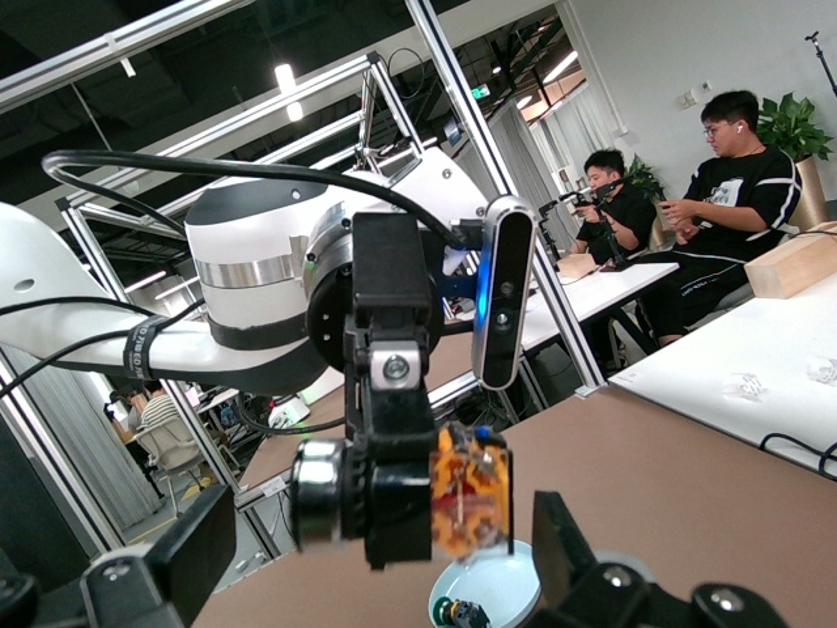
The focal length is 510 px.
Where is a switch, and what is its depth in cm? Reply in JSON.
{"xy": [468, 504], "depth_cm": 18.6}
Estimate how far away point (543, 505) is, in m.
0.136
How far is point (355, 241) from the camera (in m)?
0.252
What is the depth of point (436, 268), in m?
0.295
